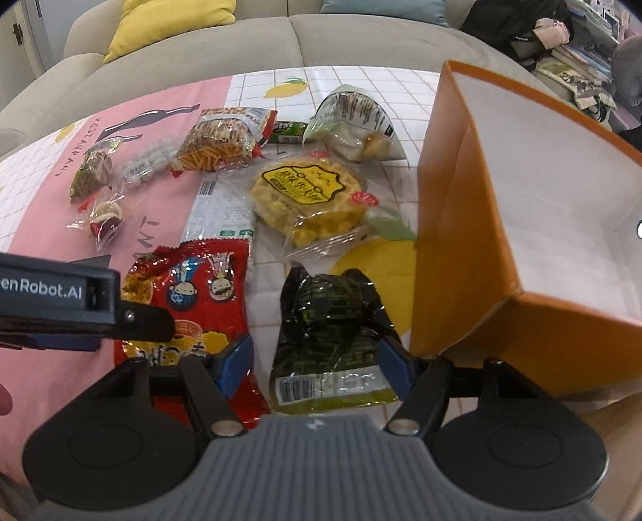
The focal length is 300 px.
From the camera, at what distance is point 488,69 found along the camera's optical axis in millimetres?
496

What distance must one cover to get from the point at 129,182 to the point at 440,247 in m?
0.28

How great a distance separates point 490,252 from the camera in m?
0.09

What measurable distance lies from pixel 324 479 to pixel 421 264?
16.6 centimetres

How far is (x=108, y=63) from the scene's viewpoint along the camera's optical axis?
0.61 m

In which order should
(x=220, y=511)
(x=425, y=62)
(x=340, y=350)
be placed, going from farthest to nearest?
(x=425, y=62)
(x=340, y=350)
(x=220, y=511)

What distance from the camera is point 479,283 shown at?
0.296 feet

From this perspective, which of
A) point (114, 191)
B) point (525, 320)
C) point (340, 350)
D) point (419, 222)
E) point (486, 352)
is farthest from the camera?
point (114, 191)

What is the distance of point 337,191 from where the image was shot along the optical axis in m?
0.21

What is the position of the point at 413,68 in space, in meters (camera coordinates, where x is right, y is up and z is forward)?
(0.184, 0.380, 0.456)

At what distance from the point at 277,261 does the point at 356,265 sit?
0.180 feet

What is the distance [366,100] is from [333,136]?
0.04 metres

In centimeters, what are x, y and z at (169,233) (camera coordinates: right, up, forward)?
(-12.1, 3.0, 22.7)

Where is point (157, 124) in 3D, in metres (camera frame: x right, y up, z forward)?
(-0.216, 0.198, 0.335)

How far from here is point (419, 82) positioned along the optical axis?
0.41 metres

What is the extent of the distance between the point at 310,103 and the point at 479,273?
33.7cm

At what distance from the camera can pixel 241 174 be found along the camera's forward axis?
24.8 cm

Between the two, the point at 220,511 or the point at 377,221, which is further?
the point at 377,221

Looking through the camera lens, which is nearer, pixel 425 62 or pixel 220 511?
pixel 220 511

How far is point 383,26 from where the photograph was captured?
0.61 m

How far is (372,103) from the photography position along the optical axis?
23.0cm

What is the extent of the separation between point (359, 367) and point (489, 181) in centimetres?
11.4

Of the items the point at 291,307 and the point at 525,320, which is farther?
the point at 291,307
